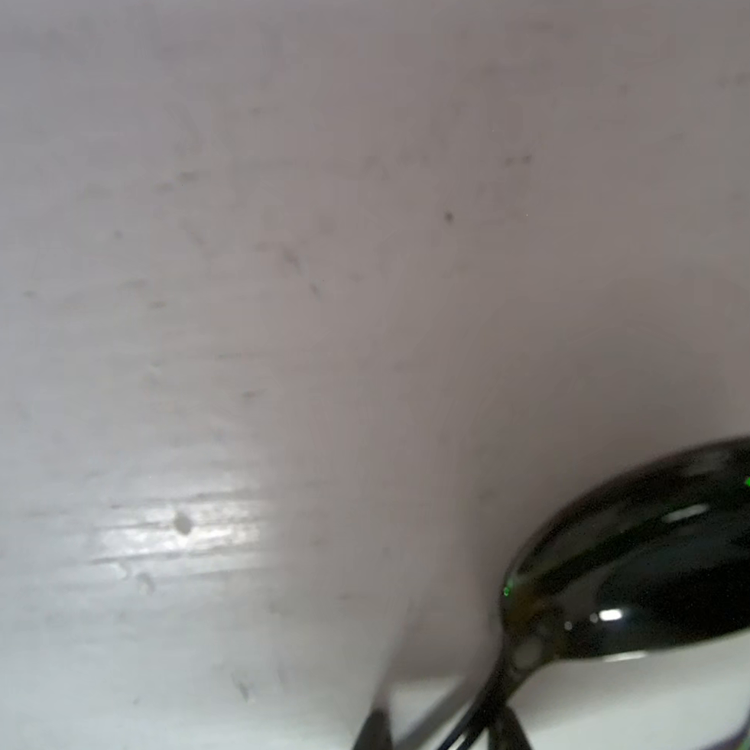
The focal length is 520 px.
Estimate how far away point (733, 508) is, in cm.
6.5
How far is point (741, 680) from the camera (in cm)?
8.4
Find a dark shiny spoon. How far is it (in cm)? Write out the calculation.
Position in the image: (739, 527)
Endpoints: (572, 503), (650, 650)
Size in pixels = √((650 - 572)² + (650 - 503)²) = 166 px
Actual size ≈ 2.3 cm
Distance from the camera = focal length × actual size / size in pixels = 520 × 2.3 / 166 = 7.2 cm
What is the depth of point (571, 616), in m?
0.071
